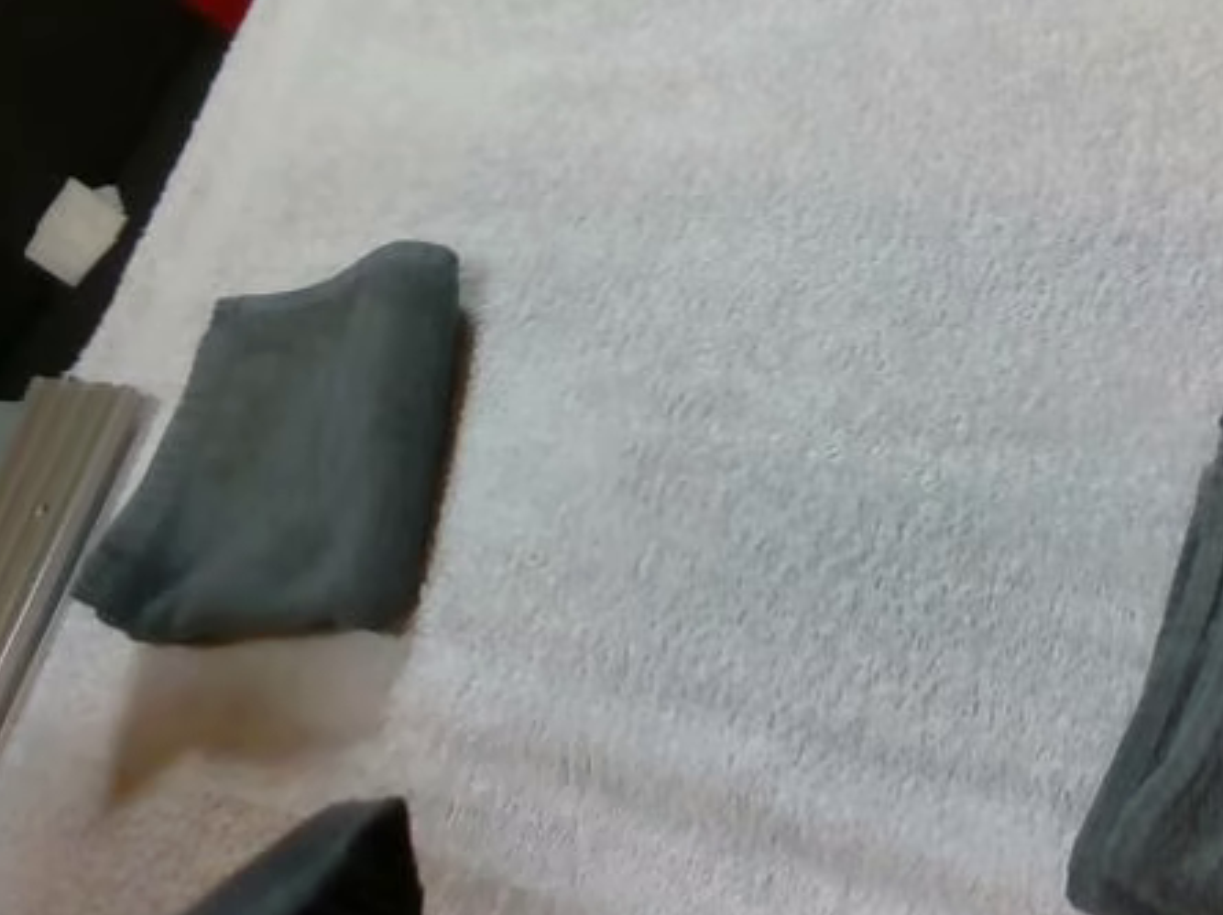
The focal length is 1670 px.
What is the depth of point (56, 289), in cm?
126.1
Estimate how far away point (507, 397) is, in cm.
61.0
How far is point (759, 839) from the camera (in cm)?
47.7
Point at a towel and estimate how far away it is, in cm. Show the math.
Pixel: (278, 515)
Edge pixels: (238, 639), (307, 288)
Size in the image = √((307 - 238)² + (639 - 288)²) = 358 px
True size ≈ 13.6 cm
Depth = focal length · true size / size in the image = 1670 · 13.6 / 358 = 63.4 cm
